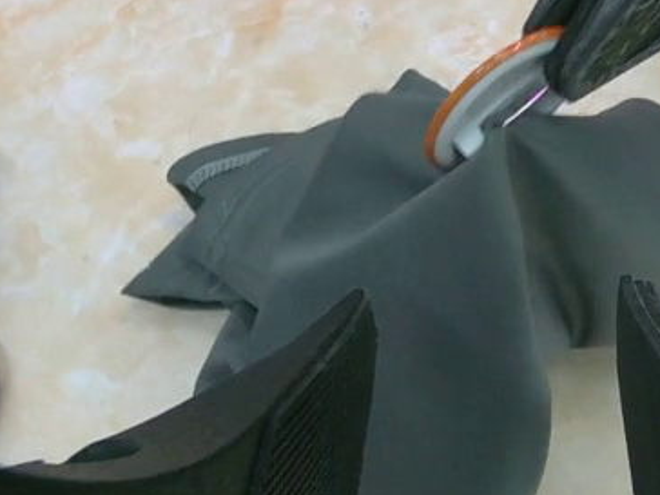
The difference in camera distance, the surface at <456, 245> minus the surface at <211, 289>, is -18.3cm.
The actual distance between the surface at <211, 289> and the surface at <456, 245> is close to 19.9cm.
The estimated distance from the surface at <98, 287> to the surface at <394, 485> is 23.3cm.
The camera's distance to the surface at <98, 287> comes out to 40.1cm.
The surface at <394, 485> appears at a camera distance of 20.7cm.
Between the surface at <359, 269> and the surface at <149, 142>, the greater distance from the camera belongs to the surface at <149, 142>.
